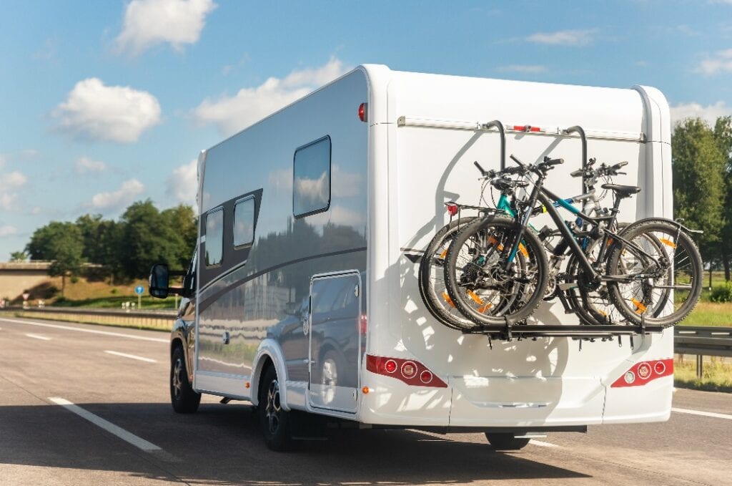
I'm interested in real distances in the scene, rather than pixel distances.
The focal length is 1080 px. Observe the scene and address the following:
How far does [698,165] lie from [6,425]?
7382cm

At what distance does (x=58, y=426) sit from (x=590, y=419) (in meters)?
5.93

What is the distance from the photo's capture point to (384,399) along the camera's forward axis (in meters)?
7.32

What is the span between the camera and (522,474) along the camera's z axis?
827cm

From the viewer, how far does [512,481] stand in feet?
26.0

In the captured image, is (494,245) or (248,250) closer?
(494,245)

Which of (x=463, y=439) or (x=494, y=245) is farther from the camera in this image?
(x=463, y=439)

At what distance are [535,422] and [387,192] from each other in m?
1.94

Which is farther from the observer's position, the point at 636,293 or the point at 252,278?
the point at 252,278

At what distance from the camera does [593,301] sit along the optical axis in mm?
7590

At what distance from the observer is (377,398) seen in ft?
24.0

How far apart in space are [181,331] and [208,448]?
2.96 m

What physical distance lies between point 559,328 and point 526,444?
2816 mm

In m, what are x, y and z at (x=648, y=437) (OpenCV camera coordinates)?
(2.82, 1.94, 10.72)

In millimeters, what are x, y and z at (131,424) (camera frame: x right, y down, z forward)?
(-2499, 1938, 11484)

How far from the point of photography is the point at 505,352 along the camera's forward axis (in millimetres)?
7637

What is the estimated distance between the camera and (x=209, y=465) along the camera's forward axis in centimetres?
864

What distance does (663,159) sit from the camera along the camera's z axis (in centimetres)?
828

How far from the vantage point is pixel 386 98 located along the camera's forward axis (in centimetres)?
755

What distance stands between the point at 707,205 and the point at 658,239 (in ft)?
247

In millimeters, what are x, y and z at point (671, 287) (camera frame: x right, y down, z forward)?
(2166, 314, 7625)
